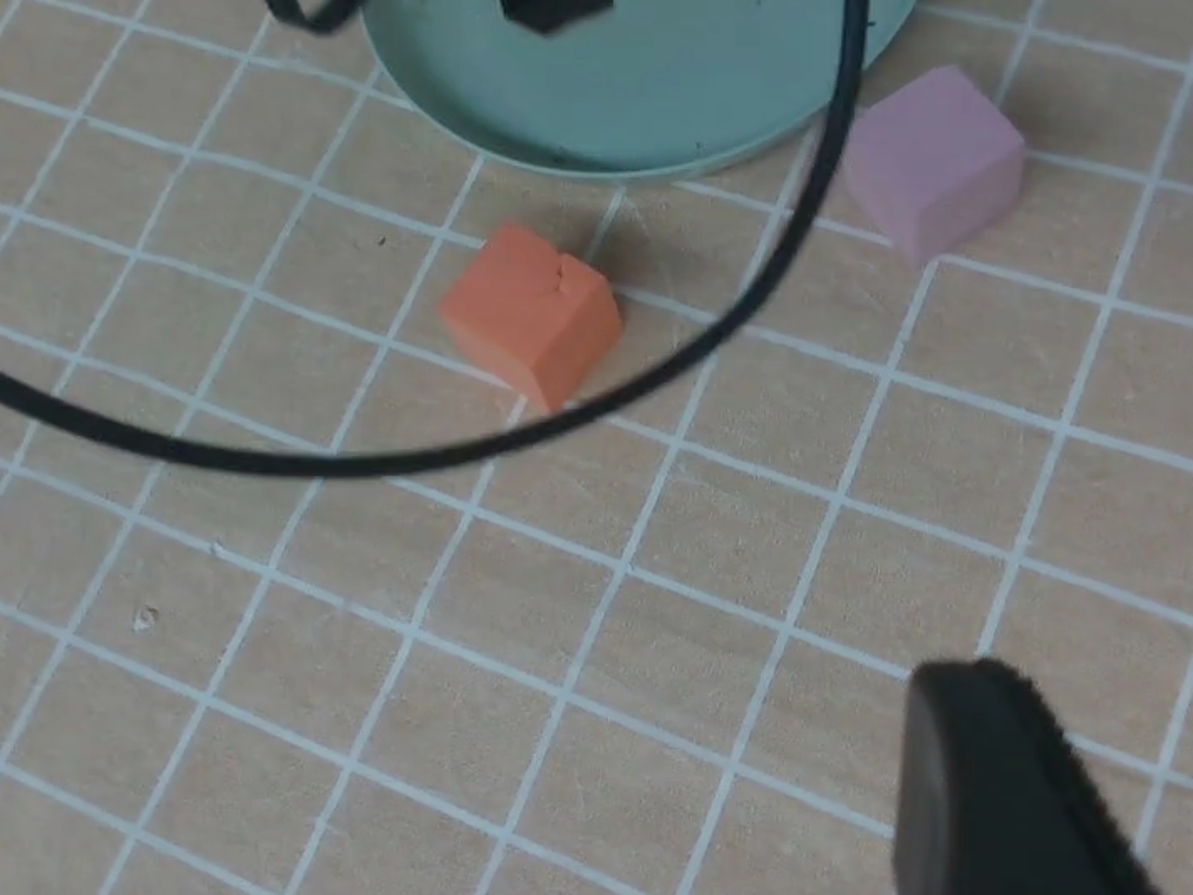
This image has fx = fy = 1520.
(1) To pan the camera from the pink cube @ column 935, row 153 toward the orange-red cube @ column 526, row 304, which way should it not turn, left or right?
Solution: Right
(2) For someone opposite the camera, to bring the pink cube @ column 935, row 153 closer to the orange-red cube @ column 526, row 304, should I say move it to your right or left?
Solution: Right
